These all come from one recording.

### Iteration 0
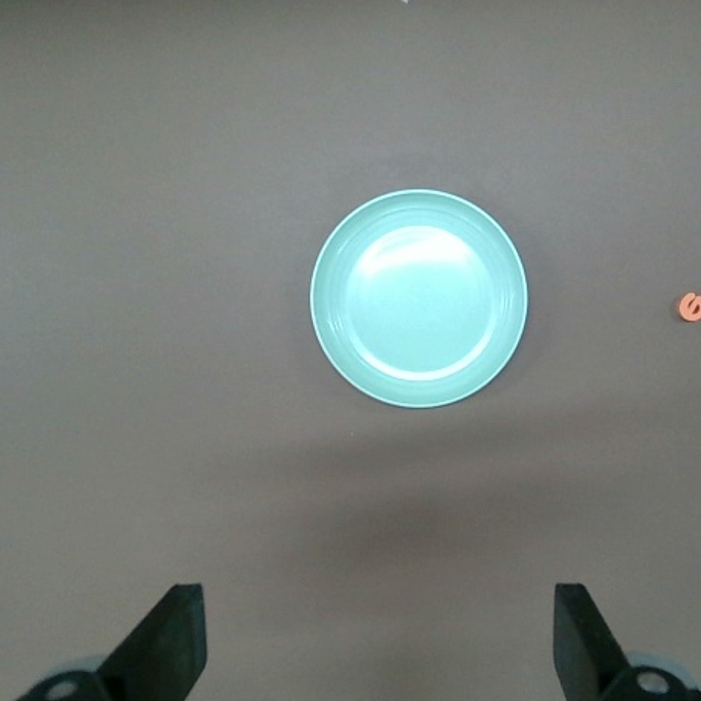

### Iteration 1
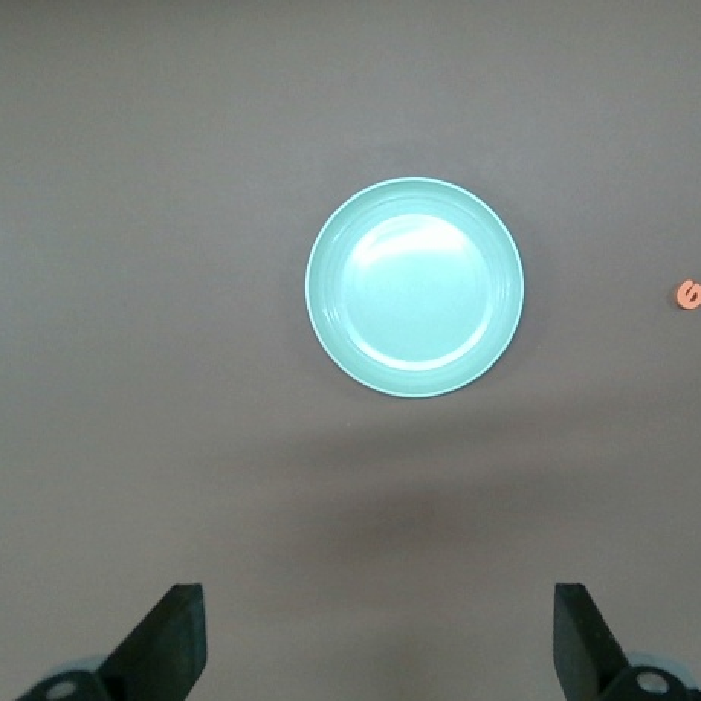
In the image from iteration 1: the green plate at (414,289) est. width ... 0.200 meters
